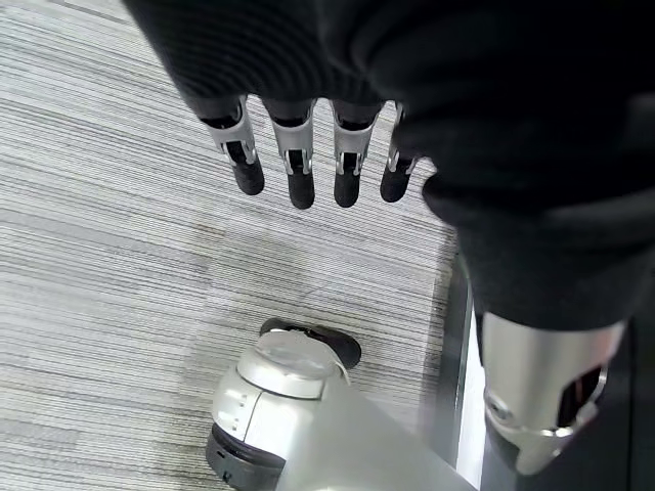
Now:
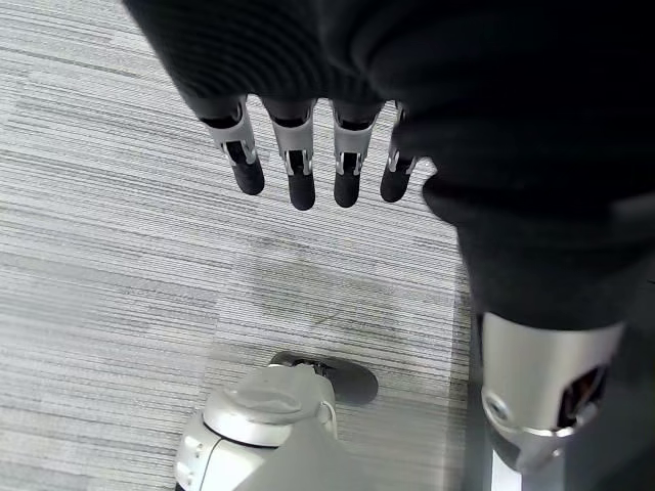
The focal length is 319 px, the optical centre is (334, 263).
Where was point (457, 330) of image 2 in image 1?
[436, 306]
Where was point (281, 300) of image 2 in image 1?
[273, 269]
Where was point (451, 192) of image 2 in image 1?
on the gripper
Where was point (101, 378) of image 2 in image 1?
[90, 337]
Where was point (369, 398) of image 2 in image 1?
[353, 363]
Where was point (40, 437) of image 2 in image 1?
[27, 392]
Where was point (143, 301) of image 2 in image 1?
[133, 262]
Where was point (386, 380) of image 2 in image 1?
[368, 348]
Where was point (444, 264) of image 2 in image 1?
[428, 244]
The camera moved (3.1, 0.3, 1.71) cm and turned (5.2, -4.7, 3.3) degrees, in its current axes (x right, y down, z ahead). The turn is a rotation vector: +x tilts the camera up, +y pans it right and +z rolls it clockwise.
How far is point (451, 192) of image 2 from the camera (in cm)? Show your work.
Same point in image 1: it moves with the camera, so can't triangulate
Depth ~ 6.3 cm
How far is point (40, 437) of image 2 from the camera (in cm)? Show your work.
Same point in image 1: (27, 392)
Lens distortion: small
Without the rotation = (27, 392) rotated by (-5.2, 4.7, -3.3) degrees = (71, 433)
Disparity in x = 71 - 40 = 31 px
Pixels from centre = 71 - 334 = -263 px
Depth = (focal length * move right - pixels from centre * move ahead) / disparity = (319 * 3.1 - (-263) * 1.71) / 31 = (988.9 - (-449.73)) / 31 = 1438.63 / 31 = 46.4 cm
